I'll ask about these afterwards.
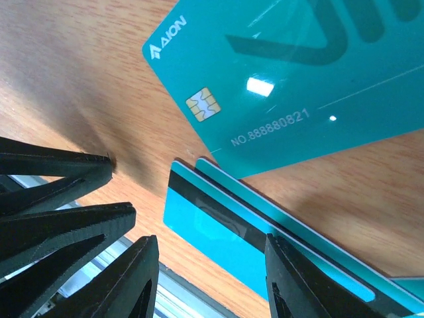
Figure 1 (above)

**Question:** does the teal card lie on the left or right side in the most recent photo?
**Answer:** right

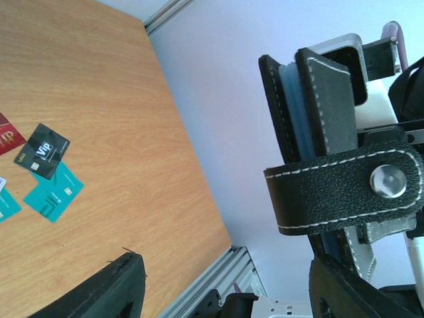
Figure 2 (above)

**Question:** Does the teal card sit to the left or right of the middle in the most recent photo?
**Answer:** left

